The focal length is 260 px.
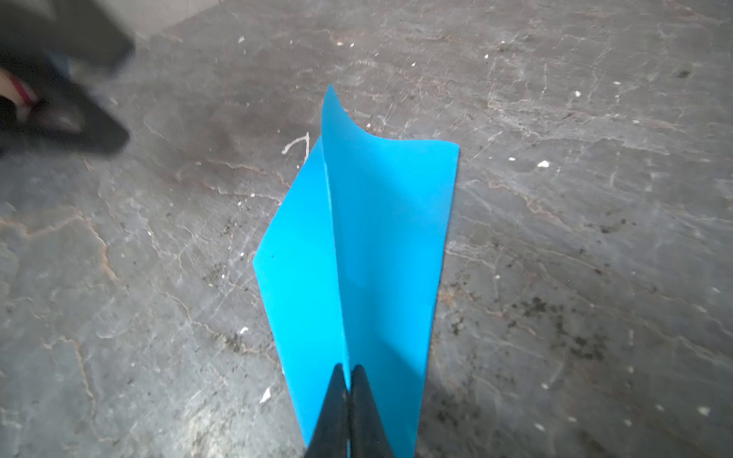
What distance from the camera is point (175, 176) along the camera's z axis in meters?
0.193

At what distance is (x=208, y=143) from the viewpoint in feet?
0.679

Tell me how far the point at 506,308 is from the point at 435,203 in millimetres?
59

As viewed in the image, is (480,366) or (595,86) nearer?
(480,366)

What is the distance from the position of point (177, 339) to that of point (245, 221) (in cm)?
6.8

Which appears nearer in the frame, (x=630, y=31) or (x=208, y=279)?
(x=208, y=279)

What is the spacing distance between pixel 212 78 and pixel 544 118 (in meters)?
0.295

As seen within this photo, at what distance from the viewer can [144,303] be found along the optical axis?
0.141 metres

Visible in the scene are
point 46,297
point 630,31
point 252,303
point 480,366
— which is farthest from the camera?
point 630,31

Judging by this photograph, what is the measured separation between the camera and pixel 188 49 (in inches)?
12.35

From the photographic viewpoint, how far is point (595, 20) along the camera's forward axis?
0.691ft

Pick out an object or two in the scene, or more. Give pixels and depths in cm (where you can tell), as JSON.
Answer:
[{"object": "dark stone-patterned table", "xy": [575, 238], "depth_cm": 12.3}, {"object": "paper plane", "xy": [380, 238]}]

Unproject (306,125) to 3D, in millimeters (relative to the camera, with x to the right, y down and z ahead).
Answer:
(-35, -76, 200)

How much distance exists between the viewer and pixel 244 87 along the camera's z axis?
243 millimetres

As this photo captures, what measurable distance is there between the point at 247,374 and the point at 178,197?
0.129 meters

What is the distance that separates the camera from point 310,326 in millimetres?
119

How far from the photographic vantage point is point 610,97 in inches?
6.52

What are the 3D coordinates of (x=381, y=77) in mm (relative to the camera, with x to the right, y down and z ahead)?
(26, -120, 217)
